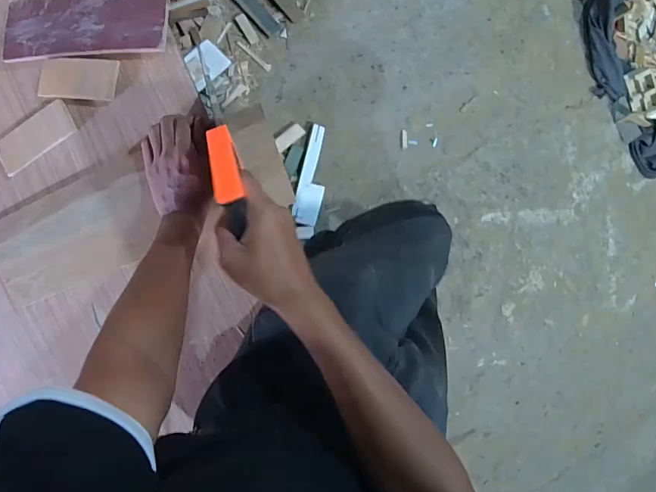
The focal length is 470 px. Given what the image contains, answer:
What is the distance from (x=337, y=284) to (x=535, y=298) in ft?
4.037

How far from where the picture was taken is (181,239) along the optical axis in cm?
48.5

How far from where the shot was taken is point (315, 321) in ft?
1.320

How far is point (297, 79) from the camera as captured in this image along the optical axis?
51.19 inches

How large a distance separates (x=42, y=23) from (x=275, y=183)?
1.302 ft

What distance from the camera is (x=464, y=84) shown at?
1.351 m

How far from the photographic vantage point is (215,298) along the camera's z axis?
2.032 ft

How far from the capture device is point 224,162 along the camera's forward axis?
417 mm

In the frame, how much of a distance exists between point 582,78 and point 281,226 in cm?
153.2

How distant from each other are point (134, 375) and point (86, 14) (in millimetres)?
492

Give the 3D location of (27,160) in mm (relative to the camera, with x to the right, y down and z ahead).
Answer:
(-407, -126, 539)

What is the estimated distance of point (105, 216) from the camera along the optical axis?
56.1cm

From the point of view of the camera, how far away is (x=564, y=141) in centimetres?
143.6

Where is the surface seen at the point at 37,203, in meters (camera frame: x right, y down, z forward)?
(-0.396, -0.064, 0.551)

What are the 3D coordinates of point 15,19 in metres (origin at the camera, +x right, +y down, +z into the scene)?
(-0.418, -0.333, 0.488)

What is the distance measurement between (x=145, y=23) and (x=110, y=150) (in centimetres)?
17.7

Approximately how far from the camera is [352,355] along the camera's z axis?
39.5 centimetres
